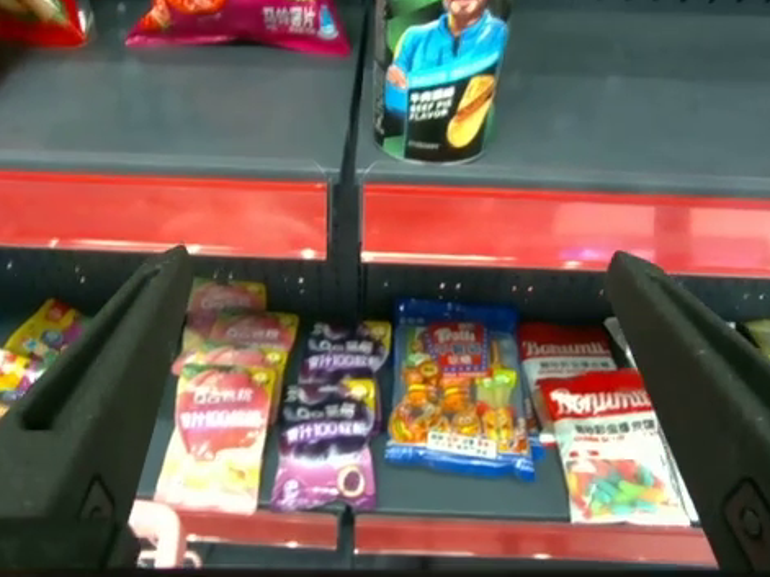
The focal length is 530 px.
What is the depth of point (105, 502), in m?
0.082
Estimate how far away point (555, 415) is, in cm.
60.8
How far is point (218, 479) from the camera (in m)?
0.568
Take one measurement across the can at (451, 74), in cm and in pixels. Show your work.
Actual size ≈ 6.1 cm
Endpoints: (373, 73), (497, 76)
Size in pixels = √((497 − 373)² + (76 − 73)²) = 124 px
